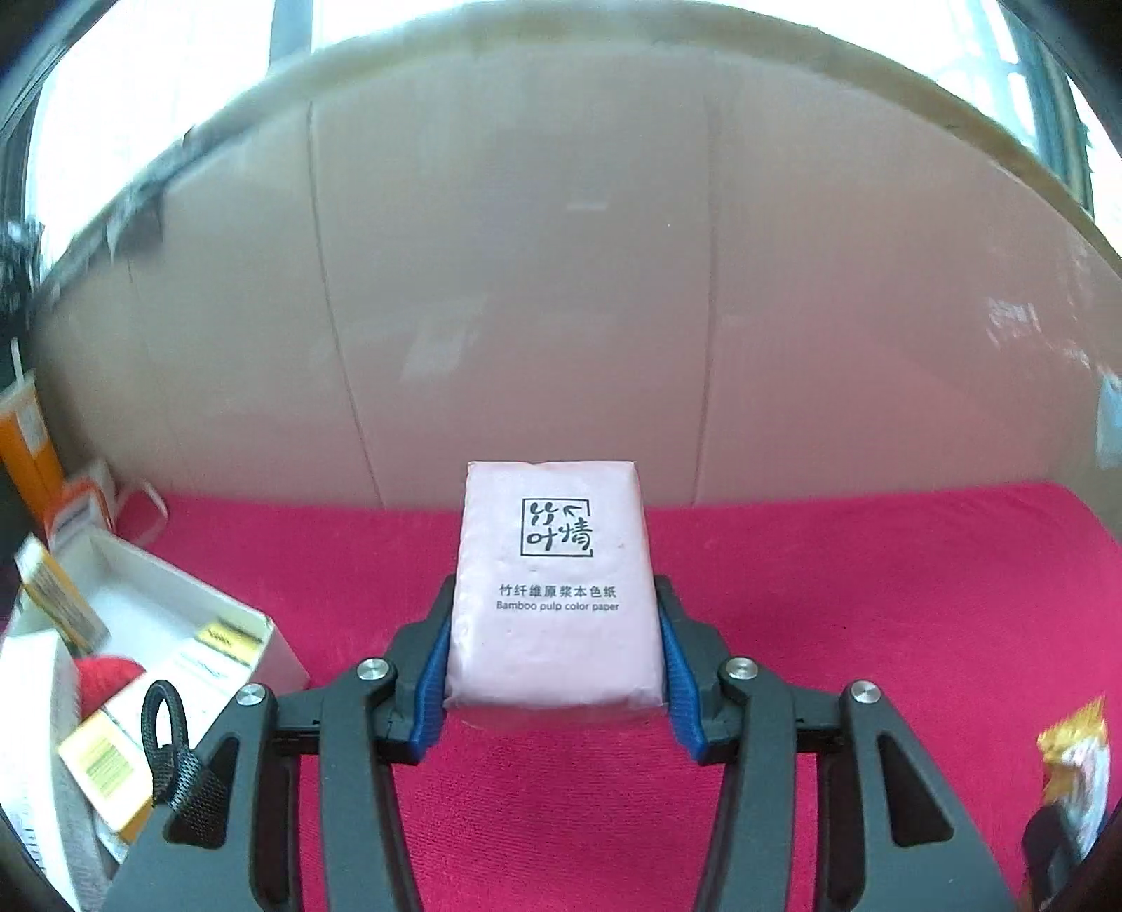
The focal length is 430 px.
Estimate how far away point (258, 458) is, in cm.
25.7
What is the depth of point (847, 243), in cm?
15.8
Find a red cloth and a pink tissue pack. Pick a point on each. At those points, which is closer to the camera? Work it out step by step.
Red cloth: at (605, 824), depth: about 10.4 cm
Pink tissue pack: at (555, 609), depth: about 8.4 cm
Depths: 8.4 < 10.4
Closer: pink tissue pack
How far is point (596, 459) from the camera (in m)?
0.24
